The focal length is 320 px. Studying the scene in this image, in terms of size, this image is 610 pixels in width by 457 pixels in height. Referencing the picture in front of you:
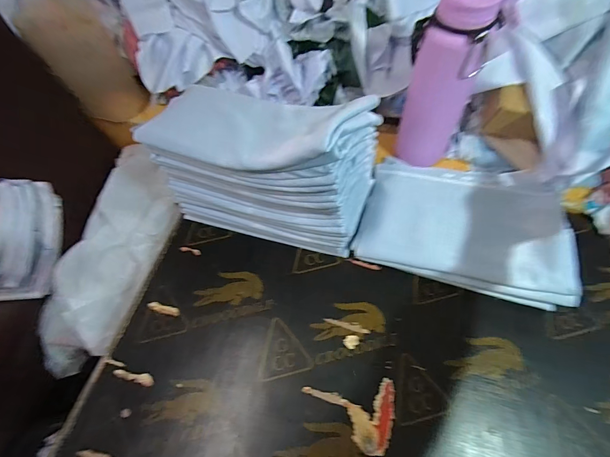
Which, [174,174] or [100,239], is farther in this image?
[100,239]

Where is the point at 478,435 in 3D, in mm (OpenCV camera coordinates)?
(227, 271, 401)

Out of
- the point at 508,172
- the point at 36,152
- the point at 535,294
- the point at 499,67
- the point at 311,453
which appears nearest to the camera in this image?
the point at 311,453

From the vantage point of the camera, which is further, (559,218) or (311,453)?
(559,218)

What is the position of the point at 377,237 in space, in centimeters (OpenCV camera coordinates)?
(11.8, 1.5, 50.6)

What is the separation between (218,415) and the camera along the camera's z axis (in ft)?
1.408

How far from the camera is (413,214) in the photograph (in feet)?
1.709

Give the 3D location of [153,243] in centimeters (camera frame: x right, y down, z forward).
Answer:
(-30.7, 3.1, 64.9)

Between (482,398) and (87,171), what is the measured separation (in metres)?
1.003

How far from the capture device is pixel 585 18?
0.423 m

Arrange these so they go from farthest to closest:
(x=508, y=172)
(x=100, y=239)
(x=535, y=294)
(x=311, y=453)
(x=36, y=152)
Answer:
(x=36, y=152) > (x=100, y=239) > (x=508, y=172) > (x=535, y=294) > (x=311, y=453)

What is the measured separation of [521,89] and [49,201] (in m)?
0.848

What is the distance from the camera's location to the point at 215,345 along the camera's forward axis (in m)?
0.477

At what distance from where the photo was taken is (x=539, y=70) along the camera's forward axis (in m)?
0.458

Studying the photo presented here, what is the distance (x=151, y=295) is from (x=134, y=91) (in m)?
0.468

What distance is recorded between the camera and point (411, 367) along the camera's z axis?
1.451 ft

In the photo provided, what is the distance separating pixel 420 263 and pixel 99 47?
73.7 cm

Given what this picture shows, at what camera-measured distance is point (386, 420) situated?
41.4 centimetres

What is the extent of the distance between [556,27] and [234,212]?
1.744 ft

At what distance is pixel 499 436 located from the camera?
15.58 inches

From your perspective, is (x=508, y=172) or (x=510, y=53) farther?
(x=508, y=172)

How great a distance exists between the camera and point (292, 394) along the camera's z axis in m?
0.435

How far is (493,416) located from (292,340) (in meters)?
0.288
